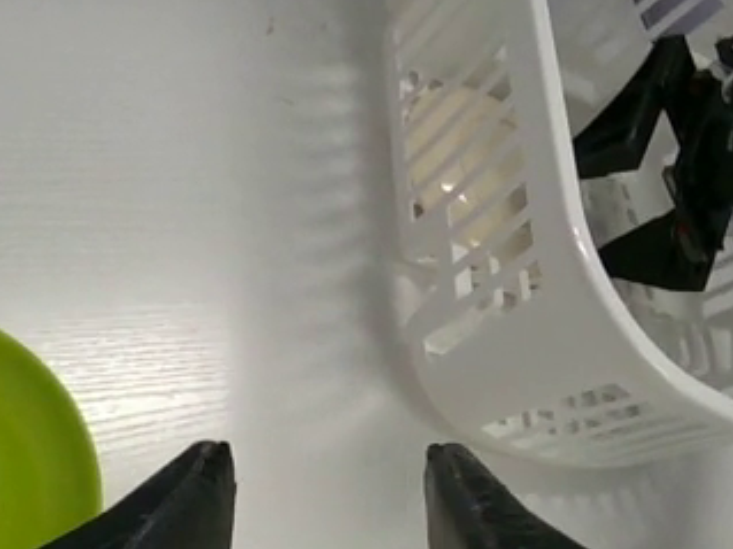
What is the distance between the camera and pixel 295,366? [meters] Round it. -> Depth: 0.47 meters.
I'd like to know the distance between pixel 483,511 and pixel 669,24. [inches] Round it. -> About 24 inches apart.
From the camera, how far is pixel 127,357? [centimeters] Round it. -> 42 centimeters from the camera.
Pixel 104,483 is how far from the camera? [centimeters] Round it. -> 38 centimeters, roughly.
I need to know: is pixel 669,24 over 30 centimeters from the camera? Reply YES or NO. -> YES
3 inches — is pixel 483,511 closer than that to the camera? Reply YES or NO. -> NO
